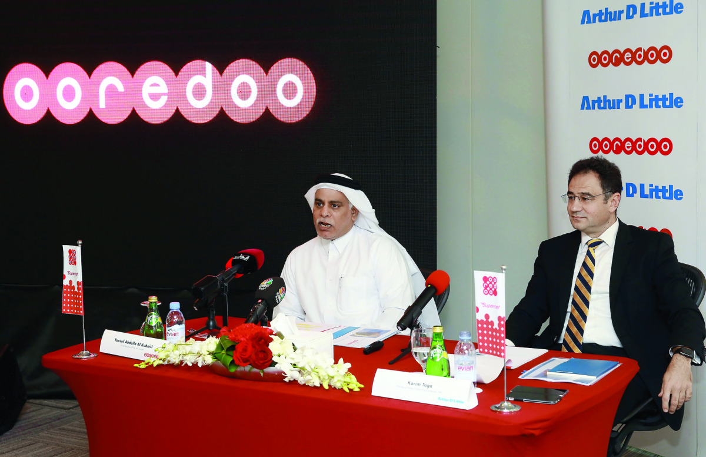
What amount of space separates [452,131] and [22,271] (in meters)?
3.19

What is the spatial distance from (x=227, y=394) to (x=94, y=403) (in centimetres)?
64

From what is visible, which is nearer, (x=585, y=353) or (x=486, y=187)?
(x=585, y=353)

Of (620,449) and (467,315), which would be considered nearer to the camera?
(620,449)

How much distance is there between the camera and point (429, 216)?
4117 mm

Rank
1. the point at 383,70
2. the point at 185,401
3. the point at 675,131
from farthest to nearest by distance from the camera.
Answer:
the point at 383,70
the point at 675,131
the point at 185,401

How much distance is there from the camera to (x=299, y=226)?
170 inches

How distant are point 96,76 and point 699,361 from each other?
406cm

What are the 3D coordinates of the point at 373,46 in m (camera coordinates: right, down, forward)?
(0.13, -1.15, 4.15)

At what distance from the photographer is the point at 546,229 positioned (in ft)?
14.0

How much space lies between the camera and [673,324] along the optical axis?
100 inches

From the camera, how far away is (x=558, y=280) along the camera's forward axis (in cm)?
295

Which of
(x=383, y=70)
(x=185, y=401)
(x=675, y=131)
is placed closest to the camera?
(x=185, y=401)

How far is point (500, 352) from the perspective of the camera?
1.83m

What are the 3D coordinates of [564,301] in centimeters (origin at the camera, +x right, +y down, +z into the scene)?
(93, 32, 290)

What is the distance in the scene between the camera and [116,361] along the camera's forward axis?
2322 millimetres

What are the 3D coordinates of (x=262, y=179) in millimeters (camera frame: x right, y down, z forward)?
(-599, -326, 4363)

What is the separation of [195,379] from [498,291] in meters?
0.99

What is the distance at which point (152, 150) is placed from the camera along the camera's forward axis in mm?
4508

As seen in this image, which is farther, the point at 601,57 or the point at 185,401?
the point at 601,57

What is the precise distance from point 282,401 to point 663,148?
2541 millimetres

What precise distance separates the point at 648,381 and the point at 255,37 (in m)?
3.15

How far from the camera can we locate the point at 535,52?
424 centimetres
